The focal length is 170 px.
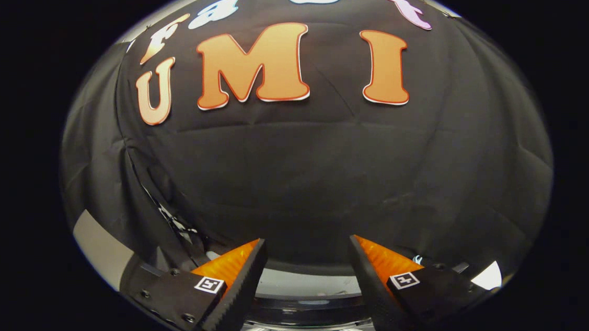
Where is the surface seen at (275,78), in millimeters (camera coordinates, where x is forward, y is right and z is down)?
(434, -61, -298)

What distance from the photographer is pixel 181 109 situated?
50.5 cm

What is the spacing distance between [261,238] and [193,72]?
3.050ft

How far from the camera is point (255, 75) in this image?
0.432 meters

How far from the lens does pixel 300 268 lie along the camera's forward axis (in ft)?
3.168

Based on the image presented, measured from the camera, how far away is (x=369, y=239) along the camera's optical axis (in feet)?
2.393

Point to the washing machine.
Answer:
[301,313]

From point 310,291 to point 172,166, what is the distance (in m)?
1.378

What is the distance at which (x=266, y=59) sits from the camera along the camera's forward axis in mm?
408

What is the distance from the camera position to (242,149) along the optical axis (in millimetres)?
556

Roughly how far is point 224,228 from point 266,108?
0.763 m

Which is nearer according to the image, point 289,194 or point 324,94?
point 324,94

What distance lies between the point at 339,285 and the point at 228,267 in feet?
4.619

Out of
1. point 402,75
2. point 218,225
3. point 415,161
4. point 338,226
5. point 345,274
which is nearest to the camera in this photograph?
point 402,75

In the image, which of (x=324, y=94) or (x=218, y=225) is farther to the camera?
(x=218, y=225)

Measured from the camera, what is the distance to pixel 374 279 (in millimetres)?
69

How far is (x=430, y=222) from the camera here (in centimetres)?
62.8

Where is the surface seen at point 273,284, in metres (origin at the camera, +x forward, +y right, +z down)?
(1.024, -0.195, 1.104)
